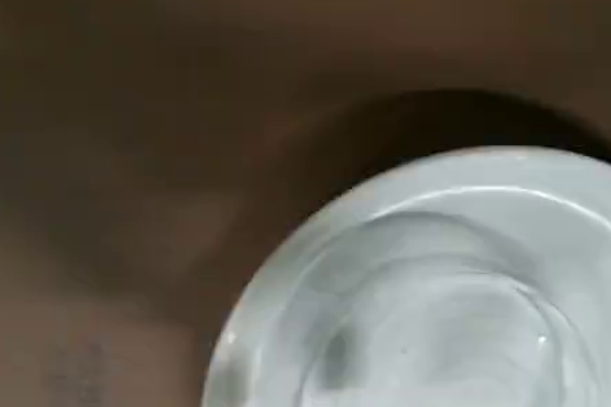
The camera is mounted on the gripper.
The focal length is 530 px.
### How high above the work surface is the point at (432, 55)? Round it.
Its height is 0.00 m.

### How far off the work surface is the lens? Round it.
The camera is at 0.17 m.

